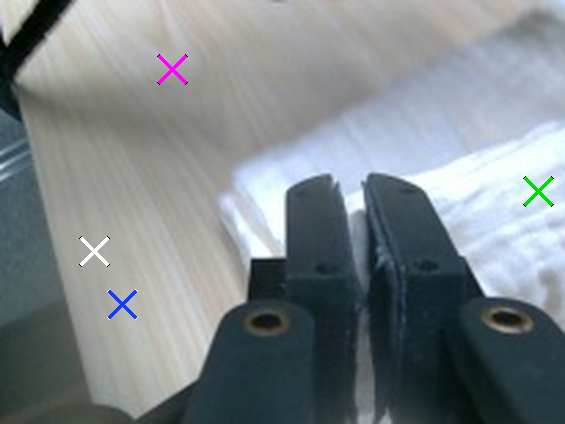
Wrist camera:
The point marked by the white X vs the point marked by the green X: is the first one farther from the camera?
yes

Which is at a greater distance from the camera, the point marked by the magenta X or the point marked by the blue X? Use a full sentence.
Between the point marked by the blue X and the point marked by the magenta X, the one that lies farther from the camera is the point marked by the magenta X.

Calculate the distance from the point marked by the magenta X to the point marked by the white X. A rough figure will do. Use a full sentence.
Measured point to point, the point marked by the magenta X and the point marked by the white X are 93 millimeters apart.

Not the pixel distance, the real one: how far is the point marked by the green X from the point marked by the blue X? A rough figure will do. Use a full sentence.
Measured in 3D, the distance from the point marked by the green X to the point marked by the blue X is 130 millimeters.

